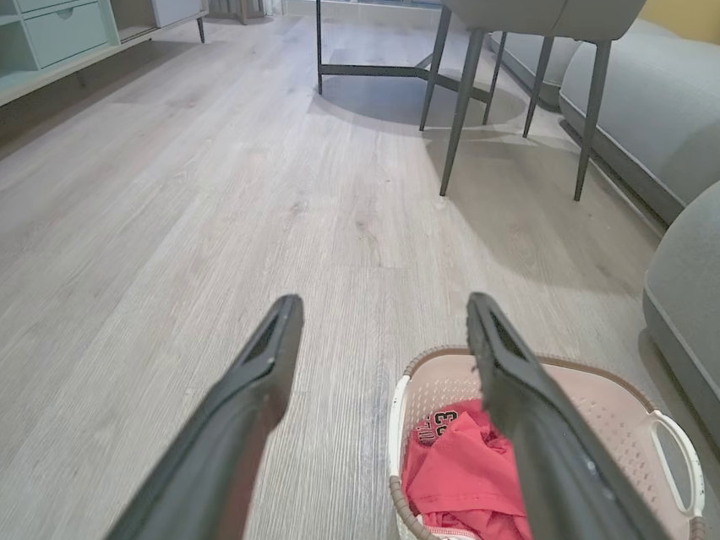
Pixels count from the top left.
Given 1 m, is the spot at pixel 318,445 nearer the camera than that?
Yep

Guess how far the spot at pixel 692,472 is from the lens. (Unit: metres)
It's roughly 0.373 m from the lens.

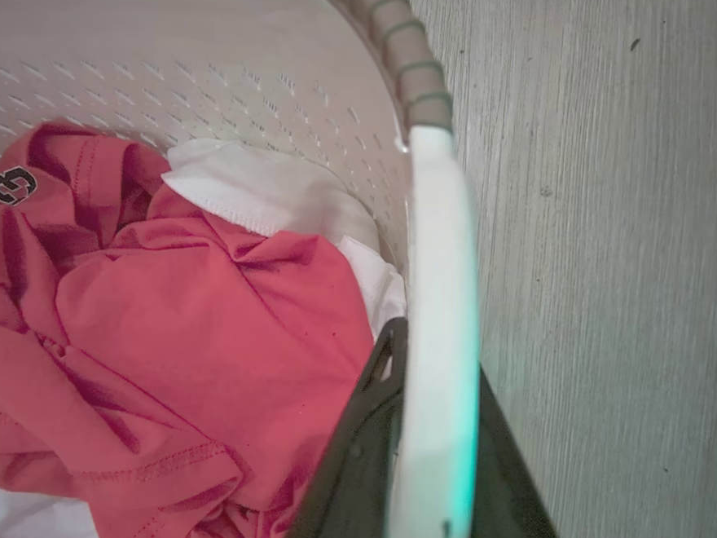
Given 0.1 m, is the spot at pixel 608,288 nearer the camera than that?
Nope

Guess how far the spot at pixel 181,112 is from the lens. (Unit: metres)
It's roughly 0.175 m from the lens.

